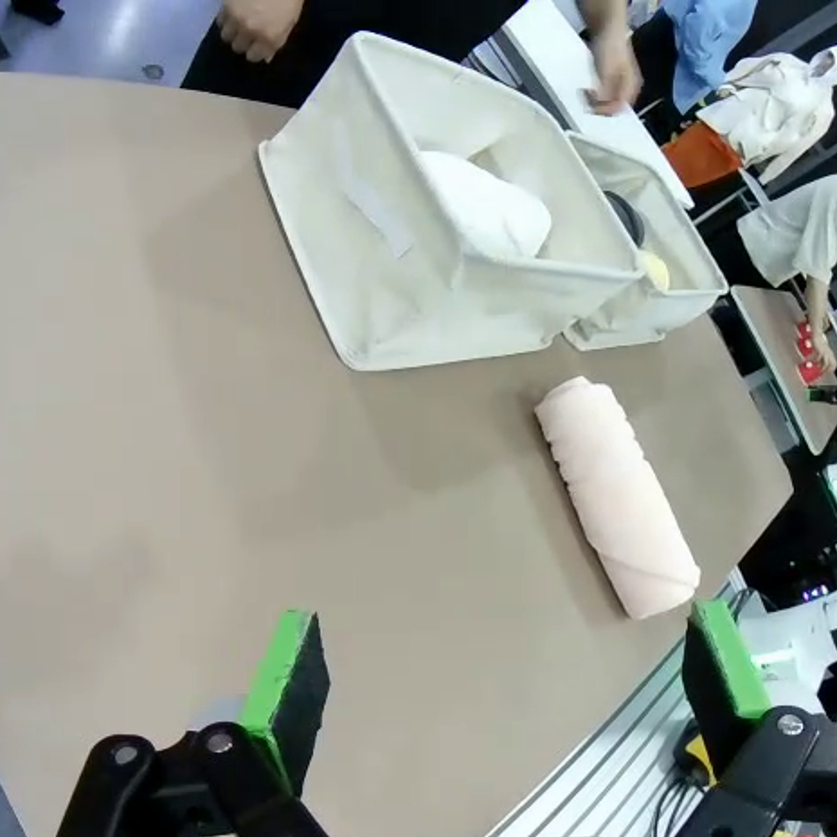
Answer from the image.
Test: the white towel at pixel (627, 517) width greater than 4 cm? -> Yes.
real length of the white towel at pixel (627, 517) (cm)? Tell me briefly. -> Best guess, 21.0 cm.
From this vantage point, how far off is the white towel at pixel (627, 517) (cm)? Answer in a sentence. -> Its depth is about 53.1 cm.
